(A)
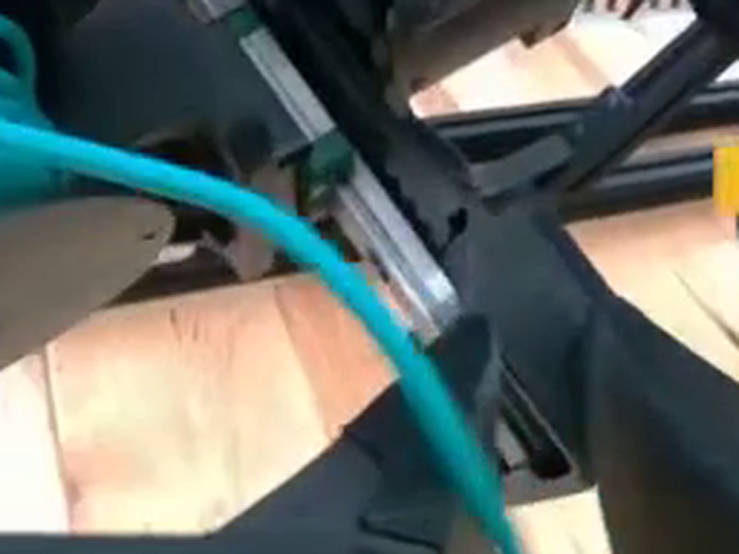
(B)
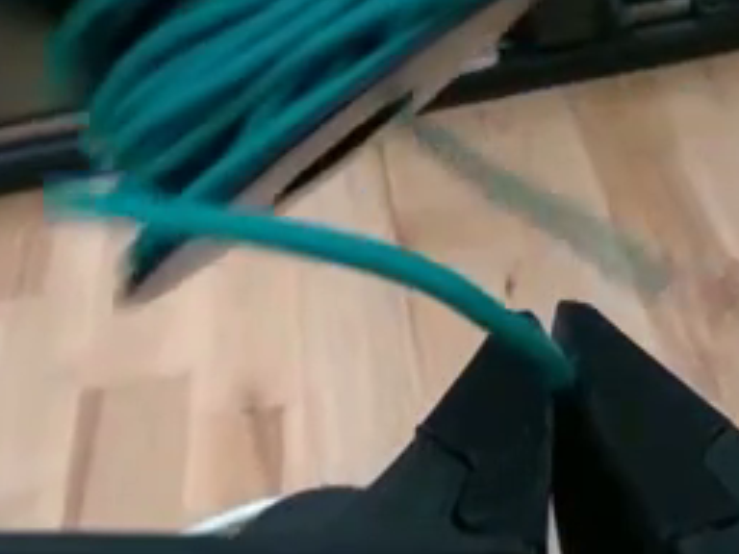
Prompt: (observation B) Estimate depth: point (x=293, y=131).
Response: ~0.106 meters

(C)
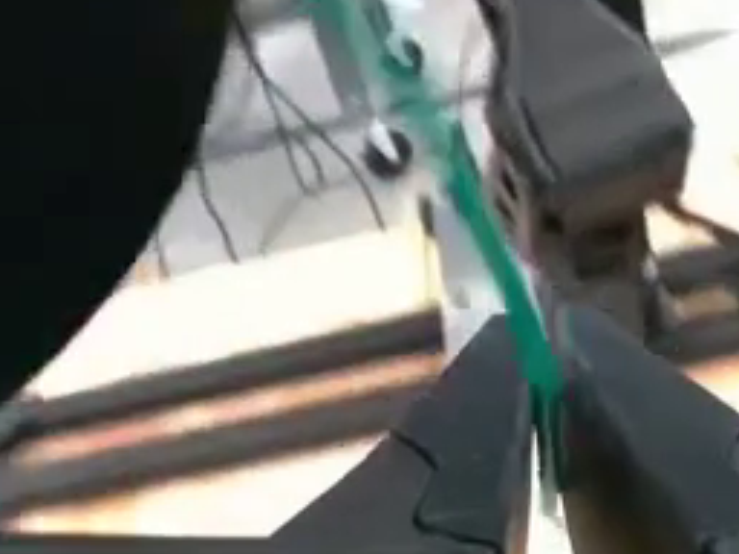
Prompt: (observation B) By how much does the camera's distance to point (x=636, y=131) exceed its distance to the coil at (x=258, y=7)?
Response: ~0.306 meters

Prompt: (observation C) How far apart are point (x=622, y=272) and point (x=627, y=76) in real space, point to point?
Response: ~0.097 meters

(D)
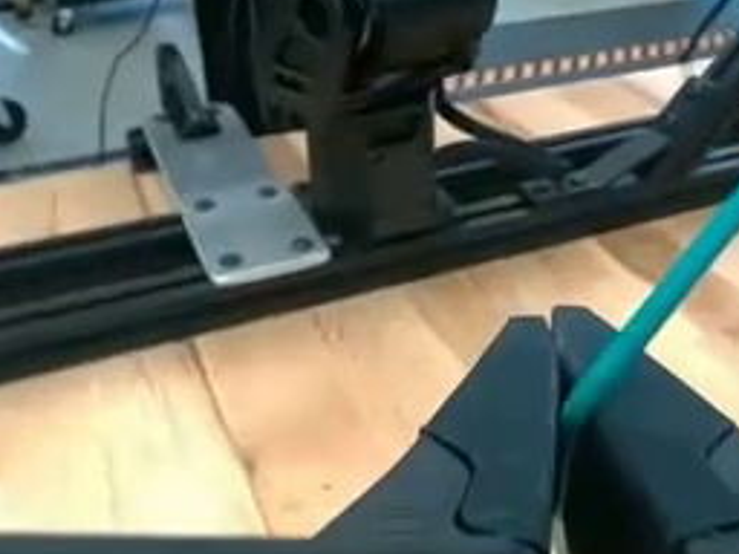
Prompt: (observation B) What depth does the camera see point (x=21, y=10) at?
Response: ~0.108 meters

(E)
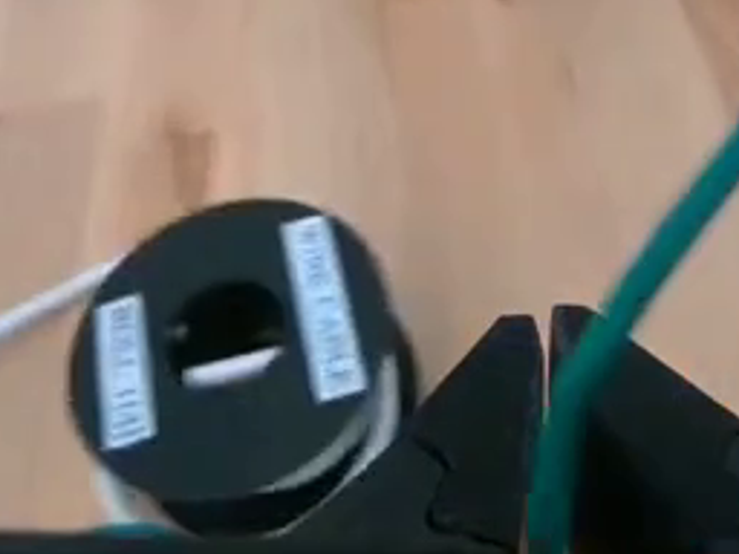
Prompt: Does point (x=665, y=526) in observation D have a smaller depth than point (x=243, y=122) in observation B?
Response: yep

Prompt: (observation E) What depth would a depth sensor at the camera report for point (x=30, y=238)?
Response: ~0.268 meters

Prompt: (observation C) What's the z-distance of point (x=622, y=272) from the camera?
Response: ~0.431 meters

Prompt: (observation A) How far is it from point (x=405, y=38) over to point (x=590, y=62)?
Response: ~0.470 meters

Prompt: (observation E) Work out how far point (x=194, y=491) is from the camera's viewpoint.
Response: ~0.181 meters

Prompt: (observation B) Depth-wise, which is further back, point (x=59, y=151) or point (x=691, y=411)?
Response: point (x=59, y=151)

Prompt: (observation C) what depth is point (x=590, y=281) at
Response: ~0.430 meters

